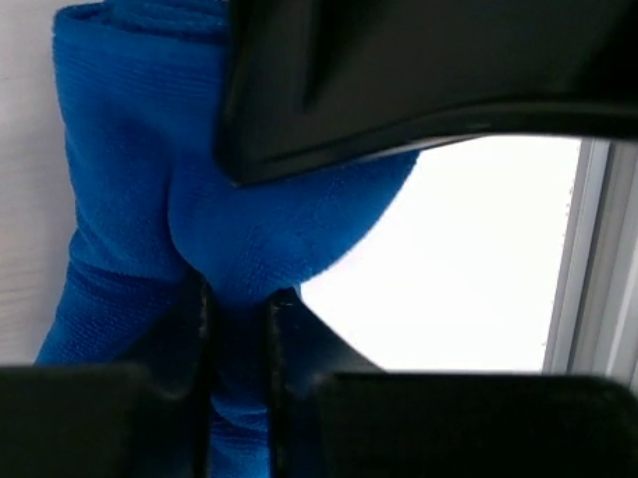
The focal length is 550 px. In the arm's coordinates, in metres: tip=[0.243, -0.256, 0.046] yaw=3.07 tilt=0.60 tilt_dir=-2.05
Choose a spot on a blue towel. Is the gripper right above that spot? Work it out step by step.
Blue towel: pixel (127, 134)
Going straight down, the gripper lands at: (217, 217)
Offset right in the image ~ -0.029 m
Offset up in the image ~ 0.041 m
Image right, in the arm's axes = (cos(yaw), sin(yaw)) = (cos(3.07), sin(3.07)) = (-0.997, 0.072)
Image up, in the arm's axes = (-sin(yaw), cos(yaw)) = (-0.072, -0.997)
Move = offset right * image right + offset up * image up = -0.029 * (-0.997, 0.072) + 0.041 * (-0.072, -0.997) = (0.026, -0.043) m
Target = tip + move = (0.243, -0.256) + (0.026, -0.043) = (0.269, -0.299) m
Length of the move = sqrt(0.026**2 + (-0.043)**2) = 0.050 m
Lined up (within 0.02 m)? 0.050 >= 0.02, so no
